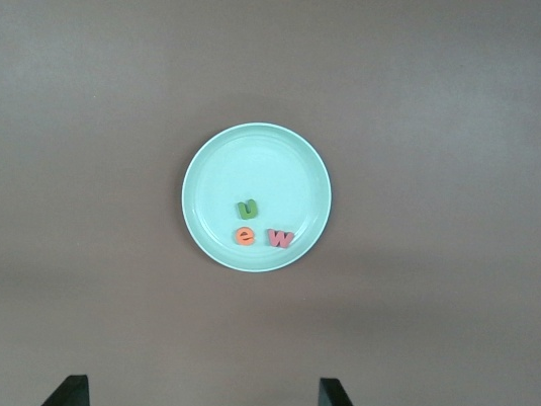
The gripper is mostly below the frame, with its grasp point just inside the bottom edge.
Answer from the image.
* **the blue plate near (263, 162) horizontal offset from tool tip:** right by 2.2in
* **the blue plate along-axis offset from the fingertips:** 14.7in
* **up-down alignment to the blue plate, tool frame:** up by 5.0in
